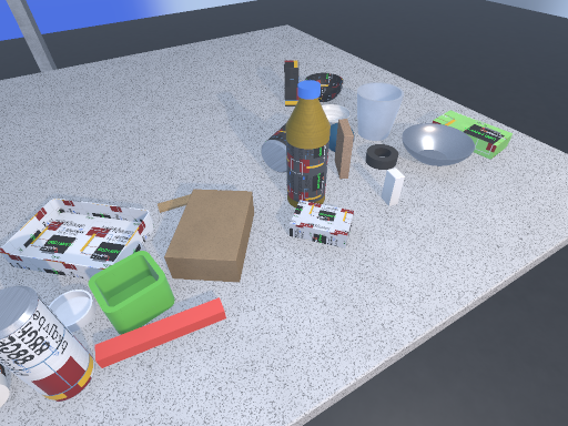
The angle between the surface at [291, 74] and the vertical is 0°.
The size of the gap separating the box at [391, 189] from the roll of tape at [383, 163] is 72mm.
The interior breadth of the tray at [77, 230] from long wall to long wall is 111mm.
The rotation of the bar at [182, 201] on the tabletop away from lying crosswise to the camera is 24°.
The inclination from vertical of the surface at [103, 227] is 90°.
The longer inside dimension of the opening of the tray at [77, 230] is 166mm.
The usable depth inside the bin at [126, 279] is 43mm.
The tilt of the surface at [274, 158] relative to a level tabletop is 90°.
